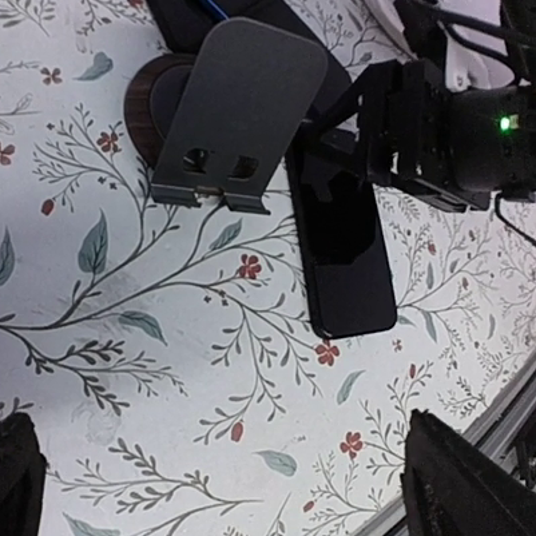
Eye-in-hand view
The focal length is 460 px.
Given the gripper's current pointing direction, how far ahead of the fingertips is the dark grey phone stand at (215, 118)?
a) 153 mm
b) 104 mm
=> a
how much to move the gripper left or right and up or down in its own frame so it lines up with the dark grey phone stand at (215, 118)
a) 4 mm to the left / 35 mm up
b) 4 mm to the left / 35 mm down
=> a
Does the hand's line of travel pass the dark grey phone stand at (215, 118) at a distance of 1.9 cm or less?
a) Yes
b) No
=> b
